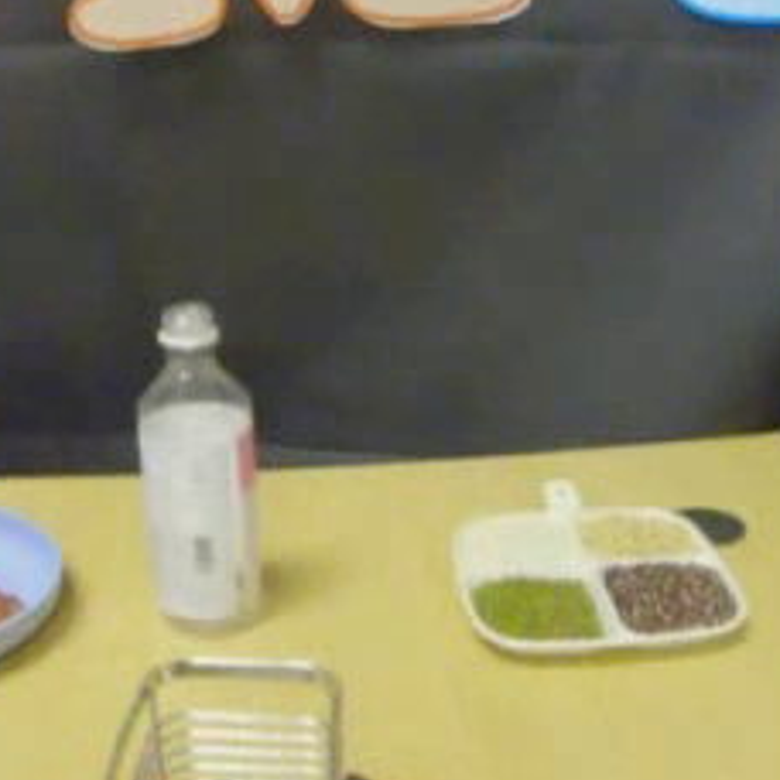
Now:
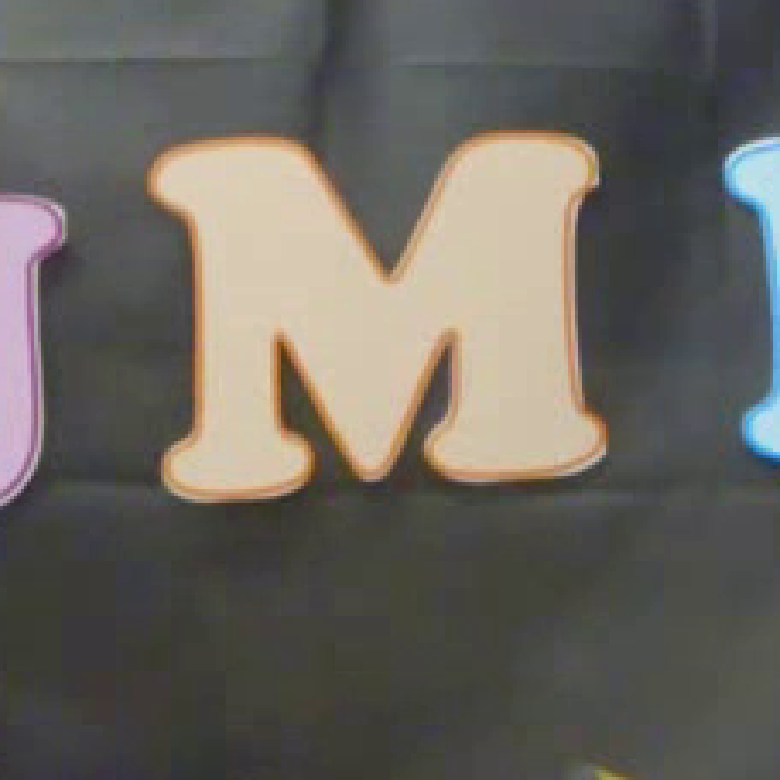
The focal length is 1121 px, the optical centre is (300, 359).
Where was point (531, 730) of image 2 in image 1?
[463, 295]
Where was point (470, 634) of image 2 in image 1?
[393, 197]
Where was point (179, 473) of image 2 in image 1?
[87, 22]
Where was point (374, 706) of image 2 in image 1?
[298, 272]
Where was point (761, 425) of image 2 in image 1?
out of view
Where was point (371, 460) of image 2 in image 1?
[285, 3]
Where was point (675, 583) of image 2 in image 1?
[605, 147]
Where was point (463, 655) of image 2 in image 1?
[387, 219]
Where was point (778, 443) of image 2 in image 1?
[710, 0]
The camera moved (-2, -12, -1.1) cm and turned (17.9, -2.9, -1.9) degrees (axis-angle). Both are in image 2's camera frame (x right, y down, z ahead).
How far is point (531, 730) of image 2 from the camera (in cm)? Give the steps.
Same point in image 1: (463, 295)
Lens distortion: too large to triangulate
Depth by eye ~ 83.6 cm
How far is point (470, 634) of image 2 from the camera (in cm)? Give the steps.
Same point in image 1: (393, 197)
Lens distortion: too large to triangulate
Depth by eye ~ 84.2 cm
